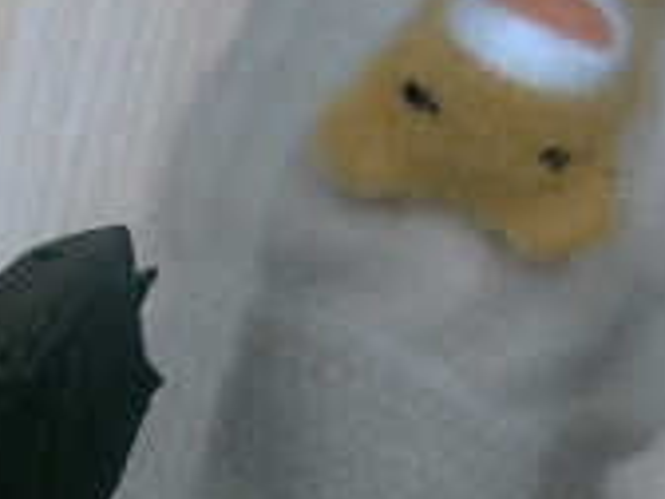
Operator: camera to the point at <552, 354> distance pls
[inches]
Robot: around 4.7 inches
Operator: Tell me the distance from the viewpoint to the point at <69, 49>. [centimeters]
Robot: around 17.9 centimeters
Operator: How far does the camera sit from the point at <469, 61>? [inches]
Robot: around 4.1 inches
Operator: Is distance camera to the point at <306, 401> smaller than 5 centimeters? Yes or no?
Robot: no
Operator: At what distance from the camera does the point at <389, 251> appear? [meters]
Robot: around 0.117 meters
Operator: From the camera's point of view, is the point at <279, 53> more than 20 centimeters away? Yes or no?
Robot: no
